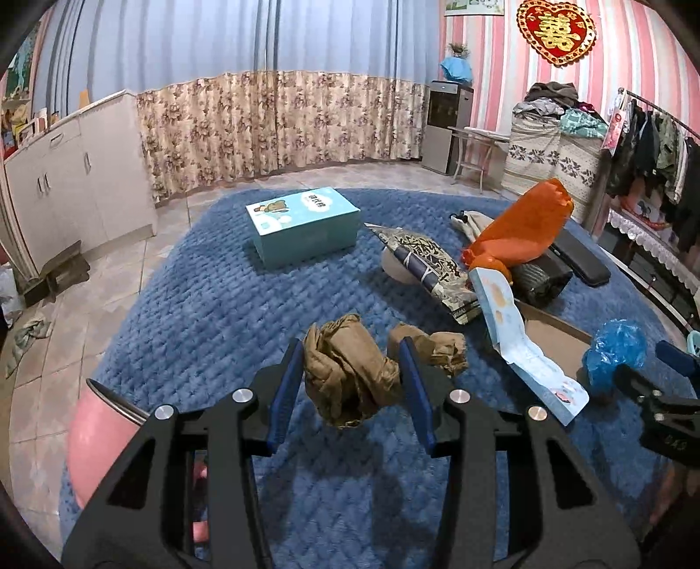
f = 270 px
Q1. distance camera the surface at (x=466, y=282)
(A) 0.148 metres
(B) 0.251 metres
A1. (B)

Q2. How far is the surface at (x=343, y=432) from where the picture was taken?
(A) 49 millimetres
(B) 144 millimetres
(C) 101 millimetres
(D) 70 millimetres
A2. (B)

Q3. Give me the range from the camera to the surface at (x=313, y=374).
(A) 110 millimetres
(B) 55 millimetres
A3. (A)

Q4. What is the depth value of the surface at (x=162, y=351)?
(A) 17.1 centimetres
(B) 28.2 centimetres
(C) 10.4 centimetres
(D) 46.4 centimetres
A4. (A)

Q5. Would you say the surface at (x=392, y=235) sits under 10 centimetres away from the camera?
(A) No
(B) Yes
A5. (A)

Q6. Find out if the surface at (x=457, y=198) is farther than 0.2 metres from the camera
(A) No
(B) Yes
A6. (B)

